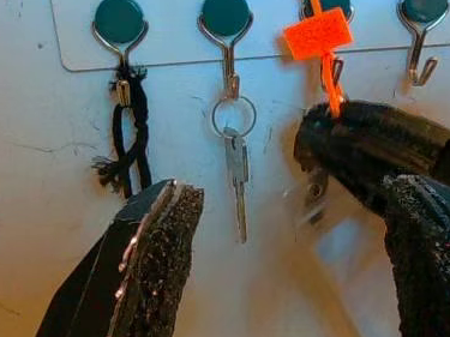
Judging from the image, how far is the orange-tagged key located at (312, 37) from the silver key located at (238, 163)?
6.0 centimetres

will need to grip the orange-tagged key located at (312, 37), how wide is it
1.5 centimetres

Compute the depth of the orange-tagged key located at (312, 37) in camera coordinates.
19.2 centimetres

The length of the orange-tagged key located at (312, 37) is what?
2.3 centimetres

